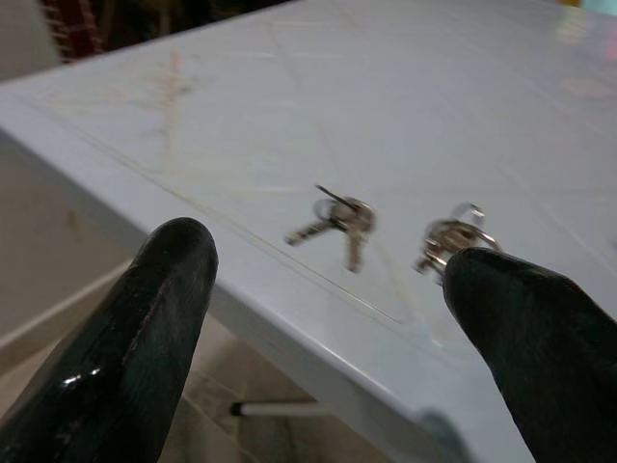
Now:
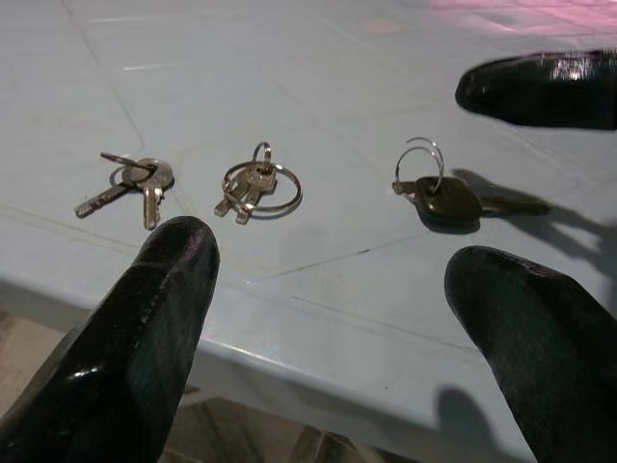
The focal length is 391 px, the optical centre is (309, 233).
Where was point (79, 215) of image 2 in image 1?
[288, 242]
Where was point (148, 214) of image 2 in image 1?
[350, 255]
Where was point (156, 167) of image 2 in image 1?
[360, 208]
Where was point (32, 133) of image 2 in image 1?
[251, 152]
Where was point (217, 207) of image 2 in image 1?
[417, 263]
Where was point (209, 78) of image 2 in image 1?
[406, 122]
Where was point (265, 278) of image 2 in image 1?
[469, 356]
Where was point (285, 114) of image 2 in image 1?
[485, 173]
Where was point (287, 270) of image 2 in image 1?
hidden
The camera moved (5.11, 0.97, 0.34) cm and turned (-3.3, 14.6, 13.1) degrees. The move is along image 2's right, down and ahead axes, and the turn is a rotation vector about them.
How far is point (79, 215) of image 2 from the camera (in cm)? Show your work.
Same point in image 1: (288, 242)
Lens distortion: small
Without the rotation = (288, 242) rotated by (3.3, -14.6, -13.1) degrees = (185, 236)
Parallax in x = 185 − 79 = 106 px
Pixels from centre = 185 − 309 = -124 px
Depth = (focal length × move right − pixels from centre × move ahead) / parallax = (391 × 5.11 − (-124) × 0.34) / 106 = (1998.01 − (-42.16)) / 106 = 2040.17 / 106 = 19.2 cm
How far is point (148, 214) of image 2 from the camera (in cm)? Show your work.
Same point in image 1: (350, 255)
Lens distortion: small
Without the rotation = (350, 255) rotated by (3.3, -14.6, -13.1) degrees = (252, 234)
Parallax in x = 252 − 148 = 104 px
Pixels from centre = 252 − 309 = -57 px
Depth = (focal length × move right − pixels from centre × move ahead) / parallax = (391 × 5.11 − (-57) × 0.34) / 104 = (1998.01 − (-19.38)) / 104 = 2017.39 / 104 = 19.4 cm
